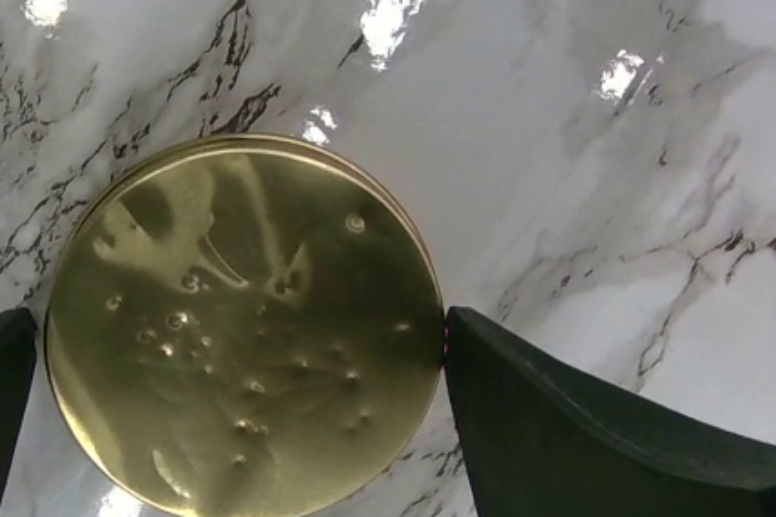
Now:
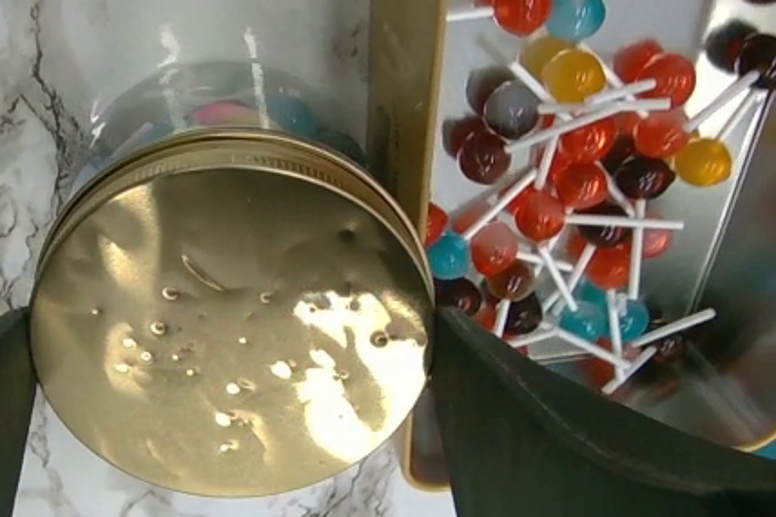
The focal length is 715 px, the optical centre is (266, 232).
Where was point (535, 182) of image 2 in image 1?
out of view
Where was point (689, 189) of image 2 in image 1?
out of view
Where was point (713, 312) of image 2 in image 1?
out of view
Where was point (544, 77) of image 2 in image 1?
out of view
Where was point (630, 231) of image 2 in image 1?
out of view
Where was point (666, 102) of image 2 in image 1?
out of view
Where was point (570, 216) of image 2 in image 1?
out of view
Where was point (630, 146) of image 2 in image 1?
out of view
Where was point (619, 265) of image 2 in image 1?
out of view
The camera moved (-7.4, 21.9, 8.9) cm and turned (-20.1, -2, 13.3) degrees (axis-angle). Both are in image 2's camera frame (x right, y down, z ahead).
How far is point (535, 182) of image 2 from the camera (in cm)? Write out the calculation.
Same point in image 1: out of view, so can't triangulate
Estimated depth: about 20.5 cm
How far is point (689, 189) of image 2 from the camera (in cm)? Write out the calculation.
Same point in image 1: out of view, so can't triangulate
Estimated depth: about 21.9 cm
